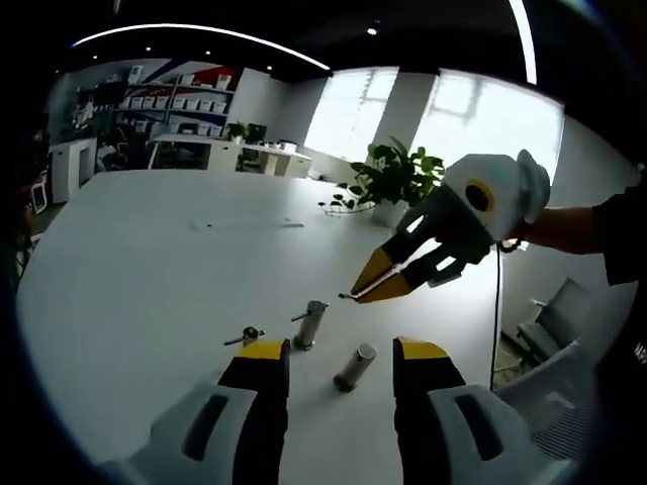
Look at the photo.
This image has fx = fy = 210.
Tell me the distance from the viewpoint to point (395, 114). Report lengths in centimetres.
256.6 cm
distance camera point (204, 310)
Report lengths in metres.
0.224 m
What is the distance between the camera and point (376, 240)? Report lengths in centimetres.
66.2 cm
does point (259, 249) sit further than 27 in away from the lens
no
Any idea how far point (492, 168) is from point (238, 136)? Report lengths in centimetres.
342.2 cm
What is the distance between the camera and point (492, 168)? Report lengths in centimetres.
11.3 cm
